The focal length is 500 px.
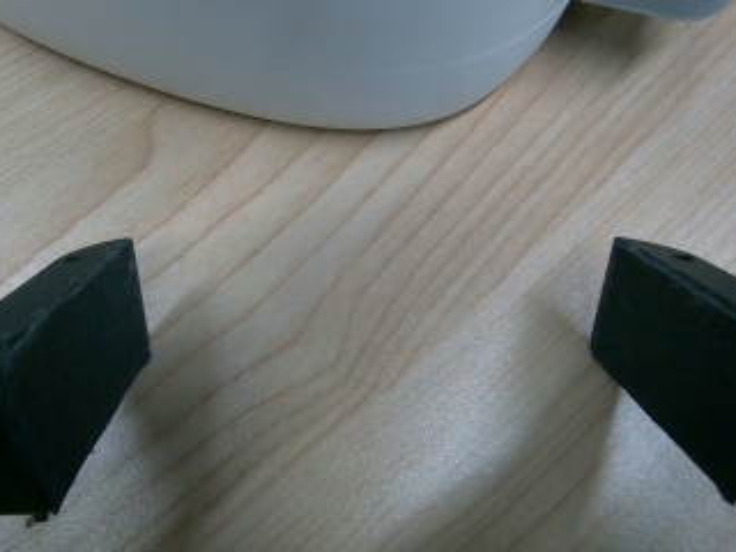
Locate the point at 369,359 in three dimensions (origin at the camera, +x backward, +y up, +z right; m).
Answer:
(-0.098, -0.016, 0.000)

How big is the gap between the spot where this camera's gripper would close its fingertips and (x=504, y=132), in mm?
49

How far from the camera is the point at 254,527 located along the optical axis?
0.085 metres

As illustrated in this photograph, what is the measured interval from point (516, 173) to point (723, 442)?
68 mm

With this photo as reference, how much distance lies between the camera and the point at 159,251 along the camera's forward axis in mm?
104

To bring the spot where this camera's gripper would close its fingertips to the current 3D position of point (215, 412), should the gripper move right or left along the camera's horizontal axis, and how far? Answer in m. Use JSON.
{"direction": "left", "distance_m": 0.031}

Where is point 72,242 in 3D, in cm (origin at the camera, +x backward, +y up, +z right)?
(-10.3, 0.7, -6.4)

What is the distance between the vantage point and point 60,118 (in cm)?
11.5

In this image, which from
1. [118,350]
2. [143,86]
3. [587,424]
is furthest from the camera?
[143,86]

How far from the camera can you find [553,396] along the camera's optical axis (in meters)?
0.098

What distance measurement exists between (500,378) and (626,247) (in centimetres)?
3.3

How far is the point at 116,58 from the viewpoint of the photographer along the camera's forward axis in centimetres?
11.3

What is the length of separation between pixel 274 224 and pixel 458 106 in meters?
0.051

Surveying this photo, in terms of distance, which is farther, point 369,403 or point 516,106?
point 516,106

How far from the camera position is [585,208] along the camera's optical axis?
0.115 metres

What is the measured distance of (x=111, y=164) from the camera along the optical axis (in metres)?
0.111

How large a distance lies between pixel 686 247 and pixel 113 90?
0.139 metres

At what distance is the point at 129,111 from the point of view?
0.117 meters

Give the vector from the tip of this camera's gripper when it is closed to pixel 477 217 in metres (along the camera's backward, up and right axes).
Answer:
(0.000, 0.015, 0.021)

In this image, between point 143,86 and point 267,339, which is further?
point 143,86

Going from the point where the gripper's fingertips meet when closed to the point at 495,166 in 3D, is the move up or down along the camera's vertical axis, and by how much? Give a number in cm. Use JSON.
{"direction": "up", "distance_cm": 2.7}

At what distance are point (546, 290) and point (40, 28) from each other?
13.3 cm

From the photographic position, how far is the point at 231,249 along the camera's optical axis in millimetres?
105

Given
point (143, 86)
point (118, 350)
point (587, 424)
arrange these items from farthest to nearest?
1. point (143, 86)
2. point (587, 424)
3. point (118, 350)

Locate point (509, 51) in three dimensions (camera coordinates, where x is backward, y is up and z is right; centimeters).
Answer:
(-10.8, 4.8, 3.0)
